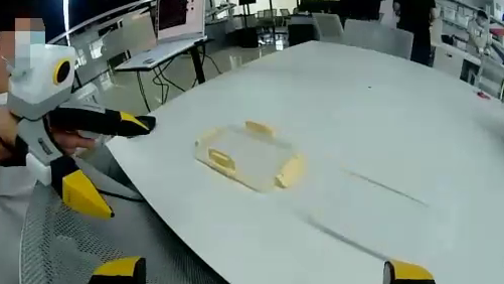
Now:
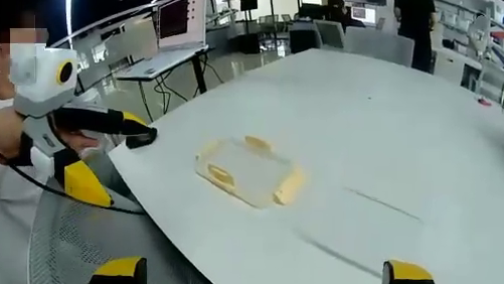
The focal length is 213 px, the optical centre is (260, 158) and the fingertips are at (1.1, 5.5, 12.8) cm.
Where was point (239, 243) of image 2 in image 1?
[241, 227]
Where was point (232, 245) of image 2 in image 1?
[234, 230]
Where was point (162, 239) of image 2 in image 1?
[161, 225]
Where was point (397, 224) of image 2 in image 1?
[401, 208]
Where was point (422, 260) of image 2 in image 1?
[424, 253]
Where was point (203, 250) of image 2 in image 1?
[205, 238]
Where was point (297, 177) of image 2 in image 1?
[299, 161]
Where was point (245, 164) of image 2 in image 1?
[246, 149]
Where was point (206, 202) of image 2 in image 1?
[207, 188]
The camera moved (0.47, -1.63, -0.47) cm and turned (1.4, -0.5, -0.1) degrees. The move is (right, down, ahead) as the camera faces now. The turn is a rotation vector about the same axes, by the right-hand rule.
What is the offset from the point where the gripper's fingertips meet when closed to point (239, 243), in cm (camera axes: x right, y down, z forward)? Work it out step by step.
Same point in image 1: (241, 227)
Lens distortion: too large to triangulate
Estimated depth ~ 25.9 cm
Right of the camera ~ -2.7 cm
Down from the camera ~ 10.9 cm
From the fingertips = (right, down, depth) - fingertips = (-2.7, 10.9, 25.9) - (1.1, 5.5, 12.8) = (-3.8, 5.4, 13.1) cm
Would the fingertips close on that exact spot? no
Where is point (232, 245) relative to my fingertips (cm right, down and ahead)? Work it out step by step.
Same point in image 1: (234, 230)
Lens distortion: too large to triangulate
Estimated depth ~ 25.8 cm
Right of the camera ~ -3.6 cm
Down from the camera ~ 11.2 cm
From the fingertips = (right, down, depth) - fingertips = (-3.6, 11.2, 25.8) - (1.1, 5.5, 12.8) = (-4.7, 5.7, 13.0) cm
Would the fingertips close on that exact spot? no
